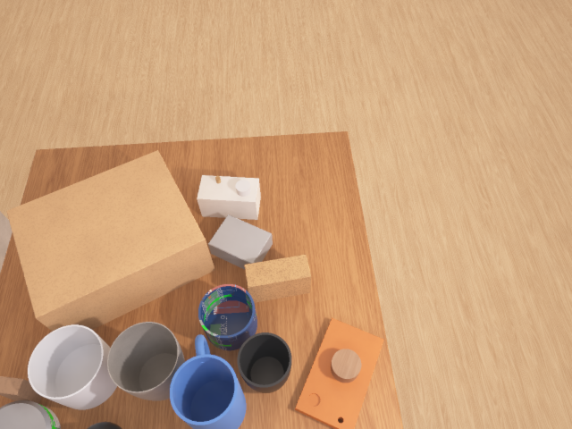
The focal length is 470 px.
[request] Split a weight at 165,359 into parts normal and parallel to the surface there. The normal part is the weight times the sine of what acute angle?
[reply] 90°
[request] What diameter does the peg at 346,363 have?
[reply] 3.6 cm
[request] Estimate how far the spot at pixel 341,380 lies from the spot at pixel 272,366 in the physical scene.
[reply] 9.0 cm
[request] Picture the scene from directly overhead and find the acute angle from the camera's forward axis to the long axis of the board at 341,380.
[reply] 25°
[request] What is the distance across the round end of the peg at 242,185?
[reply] 2.1 cm
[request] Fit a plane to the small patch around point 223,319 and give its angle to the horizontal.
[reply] 0°
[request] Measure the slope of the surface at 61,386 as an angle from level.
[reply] 1°
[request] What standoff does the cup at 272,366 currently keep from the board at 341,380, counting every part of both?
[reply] 2.2 cm
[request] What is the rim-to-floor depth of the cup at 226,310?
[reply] 4.8 cm
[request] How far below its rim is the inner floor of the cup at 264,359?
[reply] 6.4 cm
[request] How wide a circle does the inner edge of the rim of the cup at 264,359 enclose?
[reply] 5.7 cm
